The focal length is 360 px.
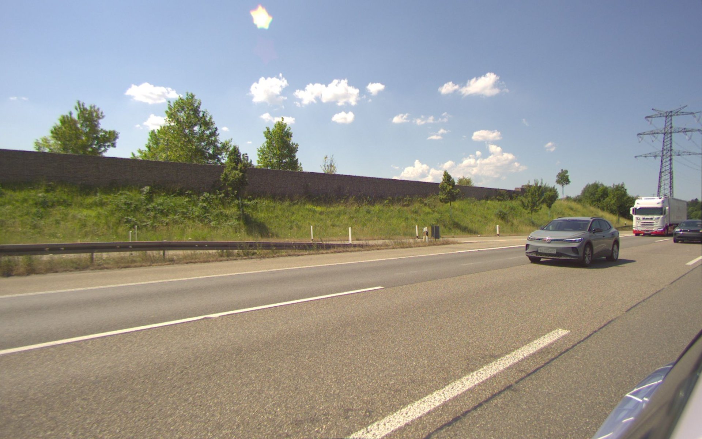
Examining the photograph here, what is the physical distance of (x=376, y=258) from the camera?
1347 centimetres

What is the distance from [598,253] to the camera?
40.0 feet

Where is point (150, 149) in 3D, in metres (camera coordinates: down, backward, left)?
(-8.24, -47.45, 25.63)

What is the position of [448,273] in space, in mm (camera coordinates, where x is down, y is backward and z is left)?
(1511, -9774, -2757)

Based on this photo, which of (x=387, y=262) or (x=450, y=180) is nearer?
(x=387, y=262)

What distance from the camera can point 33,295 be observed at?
682cm

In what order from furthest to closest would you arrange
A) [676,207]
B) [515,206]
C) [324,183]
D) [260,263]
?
[515,206] > [676,207] > [324,183] > [260,263]

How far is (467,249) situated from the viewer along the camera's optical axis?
689 inches

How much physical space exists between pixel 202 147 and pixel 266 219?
427 inches

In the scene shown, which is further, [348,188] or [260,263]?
[348,188]

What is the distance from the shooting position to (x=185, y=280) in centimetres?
864

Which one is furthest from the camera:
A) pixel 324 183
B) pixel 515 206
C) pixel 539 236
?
pixel 515 206

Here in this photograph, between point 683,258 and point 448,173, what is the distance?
25319 millimetres

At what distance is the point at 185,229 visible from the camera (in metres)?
24.1

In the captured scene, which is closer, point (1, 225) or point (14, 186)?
point (1, 225)

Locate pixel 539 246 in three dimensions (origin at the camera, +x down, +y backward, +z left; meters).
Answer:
(1.03, -12.49, -6.64)

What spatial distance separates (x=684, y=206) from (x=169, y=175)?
173 ft

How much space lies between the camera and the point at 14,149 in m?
23.2

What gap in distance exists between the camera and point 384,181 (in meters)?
38.8

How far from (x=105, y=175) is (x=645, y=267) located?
3032cm

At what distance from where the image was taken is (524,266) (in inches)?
460

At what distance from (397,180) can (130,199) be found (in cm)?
2553

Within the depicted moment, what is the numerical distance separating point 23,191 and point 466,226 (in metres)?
36.3
